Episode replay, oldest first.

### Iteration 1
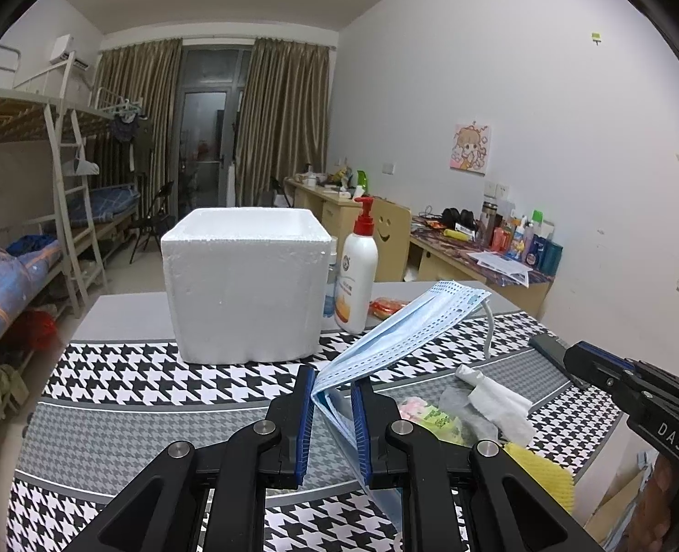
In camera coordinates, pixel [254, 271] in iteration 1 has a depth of 275 mm.
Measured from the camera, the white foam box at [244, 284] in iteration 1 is 278 mm away.

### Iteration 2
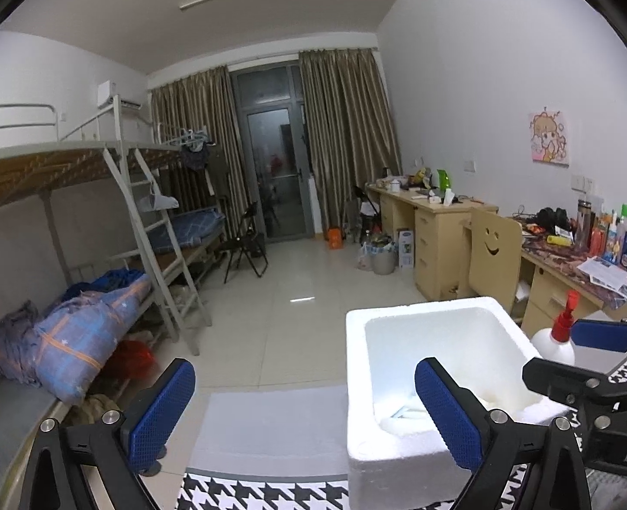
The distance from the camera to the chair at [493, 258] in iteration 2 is 986 mm.
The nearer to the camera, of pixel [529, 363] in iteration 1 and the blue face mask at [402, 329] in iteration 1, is the blue face mask at [402, 329] in iteration 1.
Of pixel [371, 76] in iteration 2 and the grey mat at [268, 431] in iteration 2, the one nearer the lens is the grey mat at [268, 431] in iteration 2.
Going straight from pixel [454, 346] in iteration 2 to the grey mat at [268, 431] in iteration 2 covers 265 mm.
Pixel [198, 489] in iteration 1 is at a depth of 55 mm.
